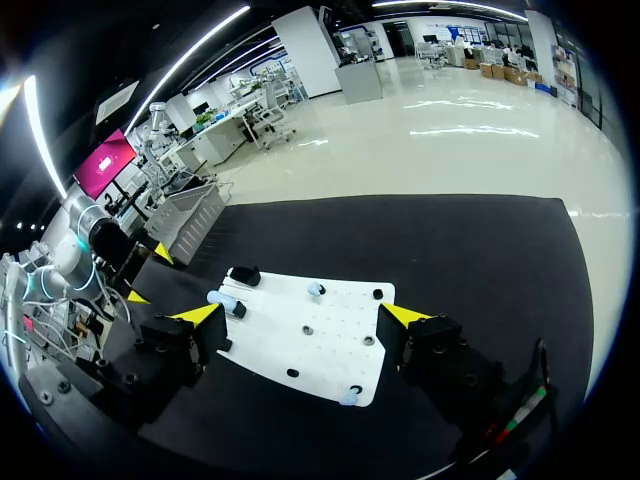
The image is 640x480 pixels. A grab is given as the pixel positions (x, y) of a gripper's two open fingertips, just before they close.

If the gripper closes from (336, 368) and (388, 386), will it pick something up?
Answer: No

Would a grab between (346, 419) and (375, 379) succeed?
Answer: No

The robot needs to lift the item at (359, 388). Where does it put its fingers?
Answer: [[331, 389], [373, 402]]

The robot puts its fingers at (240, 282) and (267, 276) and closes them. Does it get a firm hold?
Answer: No

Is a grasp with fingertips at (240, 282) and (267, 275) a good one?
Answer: No

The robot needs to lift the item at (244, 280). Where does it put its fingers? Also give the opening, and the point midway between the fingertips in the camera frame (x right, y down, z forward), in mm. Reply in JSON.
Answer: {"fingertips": [[239, 291], [249, 265]], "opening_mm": 51, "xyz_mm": [-110, 77, 350]}

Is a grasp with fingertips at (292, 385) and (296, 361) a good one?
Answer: Yes

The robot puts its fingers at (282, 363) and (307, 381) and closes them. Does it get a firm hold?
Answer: Yes

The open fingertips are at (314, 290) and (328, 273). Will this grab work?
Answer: No

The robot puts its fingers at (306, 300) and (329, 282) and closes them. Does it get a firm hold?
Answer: Yes

